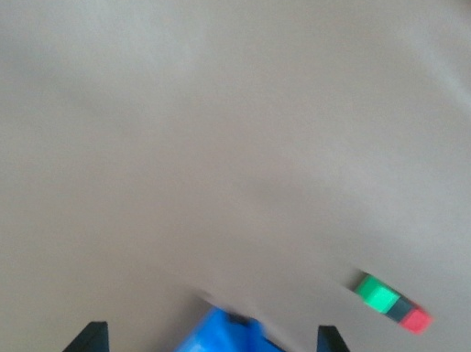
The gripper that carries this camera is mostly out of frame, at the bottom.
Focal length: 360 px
How far is the fingertip position from the green cube near (376,293)?
Around 39.0 cm
